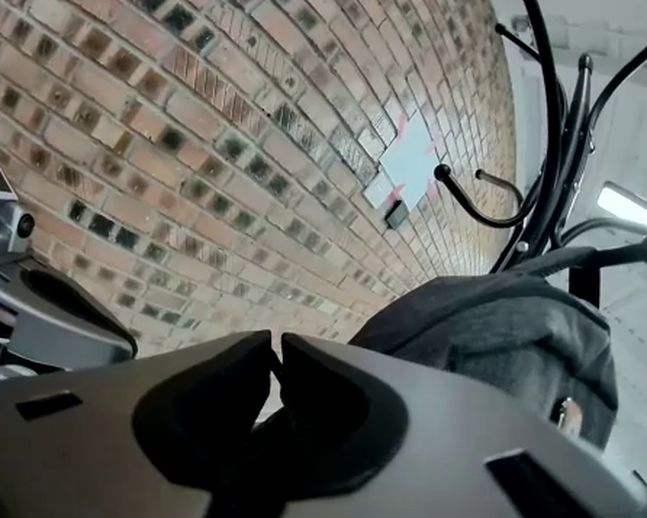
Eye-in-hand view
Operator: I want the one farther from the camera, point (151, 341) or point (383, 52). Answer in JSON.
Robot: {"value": "point (151, 341)"}
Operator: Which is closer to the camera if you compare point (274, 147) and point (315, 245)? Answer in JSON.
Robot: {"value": "point (274, 147)"}
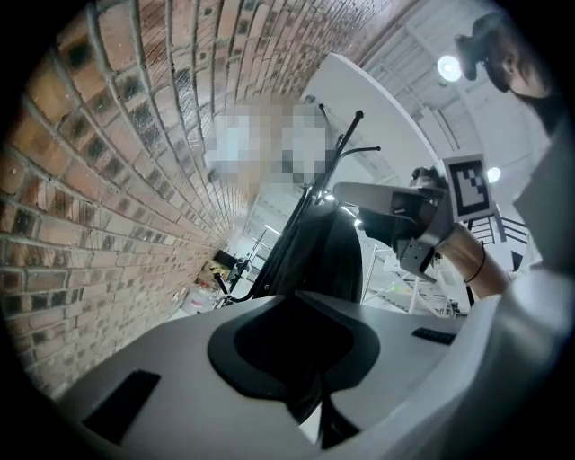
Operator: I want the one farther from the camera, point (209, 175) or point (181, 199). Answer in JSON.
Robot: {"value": "point (209, 175)"}
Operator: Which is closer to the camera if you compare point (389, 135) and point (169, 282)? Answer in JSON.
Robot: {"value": "point (169, 282)"}
